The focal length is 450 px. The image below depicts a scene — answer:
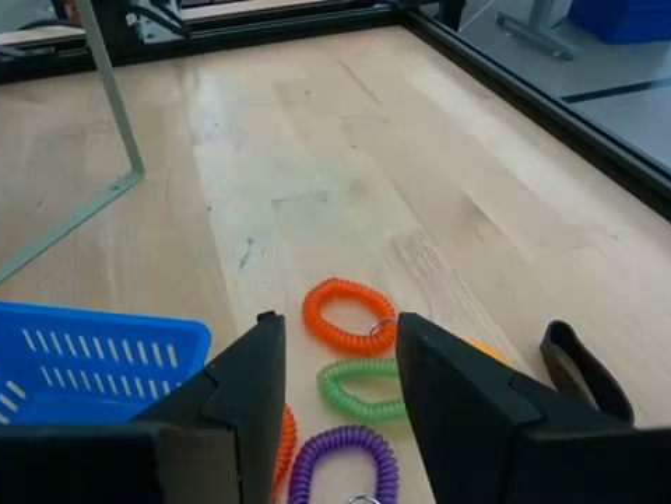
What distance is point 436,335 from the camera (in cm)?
9.3

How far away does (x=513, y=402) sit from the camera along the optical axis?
65 millimetres

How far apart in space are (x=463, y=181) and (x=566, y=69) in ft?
8.707

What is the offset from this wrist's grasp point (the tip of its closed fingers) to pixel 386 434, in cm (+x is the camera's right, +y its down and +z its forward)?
(2.3, 6.6, 10.3)

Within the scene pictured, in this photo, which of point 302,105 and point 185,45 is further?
point 185,45

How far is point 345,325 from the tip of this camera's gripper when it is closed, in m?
0.149

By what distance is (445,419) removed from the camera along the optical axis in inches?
3.15

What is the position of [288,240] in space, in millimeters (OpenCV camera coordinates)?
(-32, -8, 306)

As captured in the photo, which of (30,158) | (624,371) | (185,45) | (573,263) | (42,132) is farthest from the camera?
(185,45)

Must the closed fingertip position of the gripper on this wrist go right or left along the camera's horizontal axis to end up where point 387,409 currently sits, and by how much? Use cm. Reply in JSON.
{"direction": "right", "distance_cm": 2.4}

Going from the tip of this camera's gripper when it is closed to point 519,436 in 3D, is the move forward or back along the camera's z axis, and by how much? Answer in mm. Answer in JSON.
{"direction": "back", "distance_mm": 50}

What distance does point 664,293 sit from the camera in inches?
10.99

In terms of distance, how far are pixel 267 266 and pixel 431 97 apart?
0.891 ft

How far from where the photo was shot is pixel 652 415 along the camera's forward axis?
224mm

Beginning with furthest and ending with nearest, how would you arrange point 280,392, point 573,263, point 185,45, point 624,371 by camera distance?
point 185,45
point 573,263
point 624,371
point 280,392

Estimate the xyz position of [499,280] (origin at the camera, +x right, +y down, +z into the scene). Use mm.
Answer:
(100, 18, 285)

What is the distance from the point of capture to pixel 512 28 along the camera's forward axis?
2.935m

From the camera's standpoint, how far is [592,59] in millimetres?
2648

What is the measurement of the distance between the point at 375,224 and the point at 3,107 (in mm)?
418

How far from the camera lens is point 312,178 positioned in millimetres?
357

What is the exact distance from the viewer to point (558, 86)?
7.887ft

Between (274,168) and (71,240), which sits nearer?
(71,240)

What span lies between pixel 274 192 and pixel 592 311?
222 millimetres

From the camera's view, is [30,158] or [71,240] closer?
[71,240]

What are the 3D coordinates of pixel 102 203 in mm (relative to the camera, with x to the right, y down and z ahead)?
(-177, -37, 328)

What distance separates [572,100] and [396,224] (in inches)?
93.59

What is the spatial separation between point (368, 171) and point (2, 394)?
281mm
